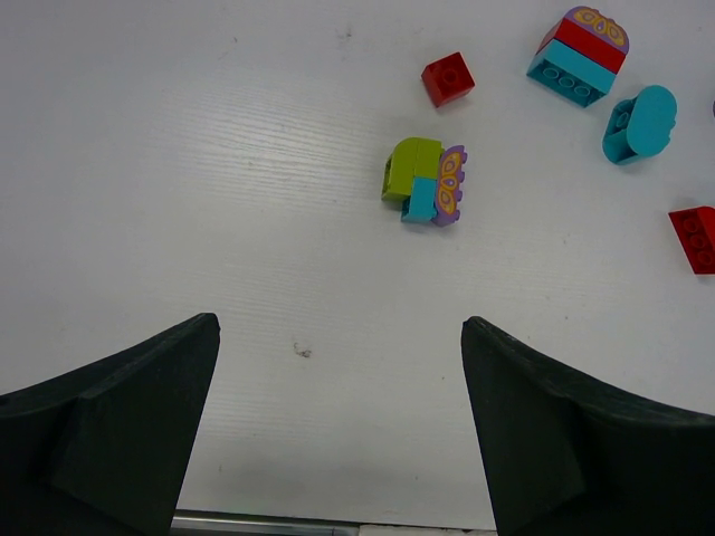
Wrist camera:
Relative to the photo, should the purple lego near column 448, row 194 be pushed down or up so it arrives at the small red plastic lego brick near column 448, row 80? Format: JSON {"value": "up"}
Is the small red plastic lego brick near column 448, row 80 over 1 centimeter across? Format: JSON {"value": true}
